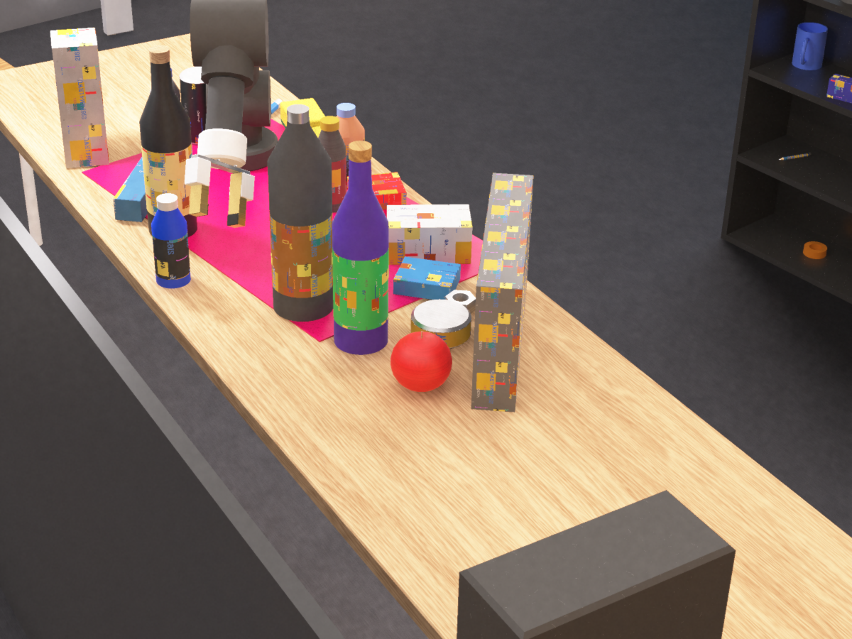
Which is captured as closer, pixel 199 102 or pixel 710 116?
pixel 199 102

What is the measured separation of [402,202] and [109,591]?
0.789 meters

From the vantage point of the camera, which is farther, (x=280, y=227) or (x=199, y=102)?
(x=199, y=102)

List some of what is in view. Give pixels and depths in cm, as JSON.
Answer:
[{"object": "bottle", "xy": [165, 140], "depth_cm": 230.9}]

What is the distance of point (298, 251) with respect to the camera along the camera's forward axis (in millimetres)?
2147

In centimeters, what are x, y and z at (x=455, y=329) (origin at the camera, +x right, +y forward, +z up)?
(4.1, 214.4, -1.3)

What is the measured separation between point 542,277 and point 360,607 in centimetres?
126.3

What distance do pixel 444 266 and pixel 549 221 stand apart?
6.023ft

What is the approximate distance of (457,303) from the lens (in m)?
2.197

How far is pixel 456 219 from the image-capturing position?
2.339m

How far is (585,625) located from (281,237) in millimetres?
1105

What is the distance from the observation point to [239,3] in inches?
84.15

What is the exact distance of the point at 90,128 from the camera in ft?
8.440

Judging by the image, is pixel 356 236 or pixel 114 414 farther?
pixel 356 236

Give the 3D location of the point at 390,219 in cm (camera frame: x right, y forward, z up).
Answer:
(-5.4, 233.5, 15.1)

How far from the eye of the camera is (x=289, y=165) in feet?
6.841

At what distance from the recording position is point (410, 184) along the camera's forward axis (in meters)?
4.264

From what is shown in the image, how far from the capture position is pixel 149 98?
2.303 m
